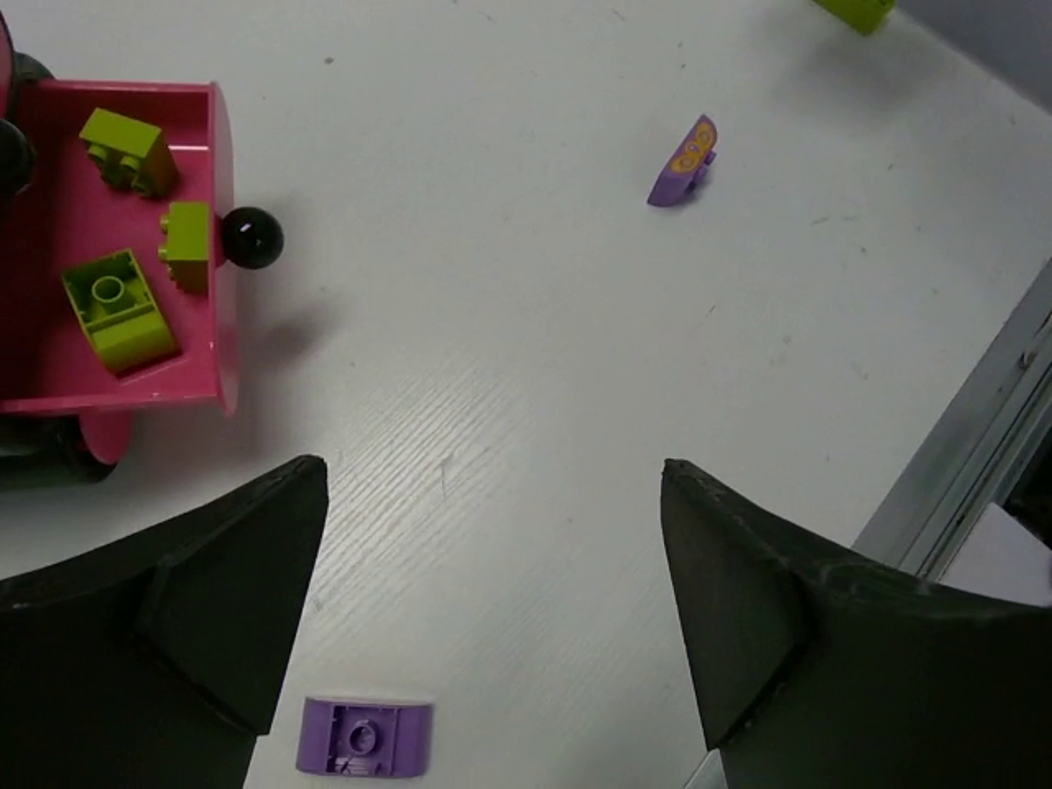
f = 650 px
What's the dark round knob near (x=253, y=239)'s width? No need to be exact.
0.03 m
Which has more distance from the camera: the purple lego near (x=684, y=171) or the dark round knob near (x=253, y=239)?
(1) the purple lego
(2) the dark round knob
(1)
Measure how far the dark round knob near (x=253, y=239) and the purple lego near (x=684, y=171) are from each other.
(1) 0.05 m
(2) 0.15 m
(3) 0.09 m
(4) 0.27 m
(4)
